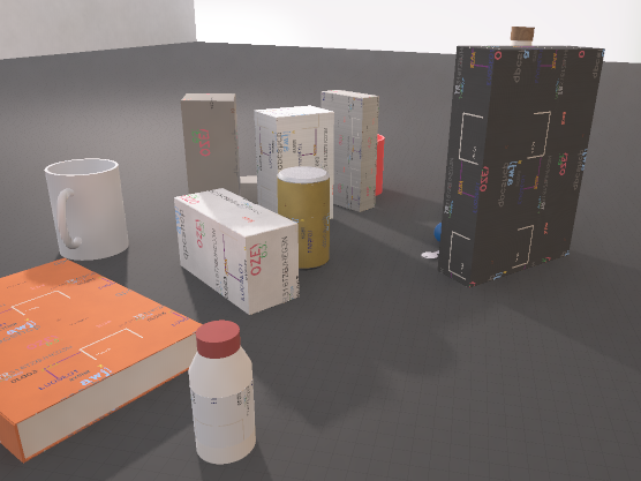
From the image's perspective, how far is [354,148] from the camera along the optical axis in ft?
2.99

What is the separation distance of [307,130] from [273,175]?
8.2cm

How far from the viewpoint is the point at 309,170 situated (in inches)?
28.50

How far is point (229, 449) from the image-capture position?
0.42 m

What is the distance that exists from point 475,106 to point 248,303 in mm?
332

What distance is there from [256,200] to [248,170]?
242 mm

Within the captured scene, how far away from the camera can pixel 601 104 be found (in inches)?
85.39

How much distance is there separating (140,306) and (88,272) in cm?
10.9

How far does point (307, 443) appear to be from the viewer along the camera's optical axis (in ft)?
1.45

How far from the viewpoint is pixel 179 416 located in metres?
0.47

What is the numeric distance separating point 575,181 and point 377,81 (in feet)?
6.92

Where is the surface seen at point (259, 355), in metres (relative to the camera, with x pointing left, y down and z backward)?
(0.058, 0.111, -0.554)

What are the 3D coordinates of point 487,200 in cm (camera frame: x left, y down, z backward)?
(-19.5, -4.8, -64.7)

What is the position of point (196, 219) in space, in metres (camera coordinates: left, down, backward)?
(0.143, -0.024, -0.675)

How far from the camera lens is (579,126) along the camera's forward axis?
0.69m

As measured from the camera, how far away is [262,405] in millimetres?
485

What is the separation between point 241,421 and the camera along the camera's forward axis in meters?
0.42
